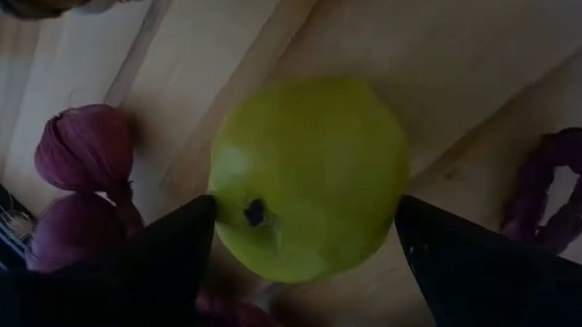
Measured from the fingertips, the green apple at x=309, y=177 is 0.024 meters away.
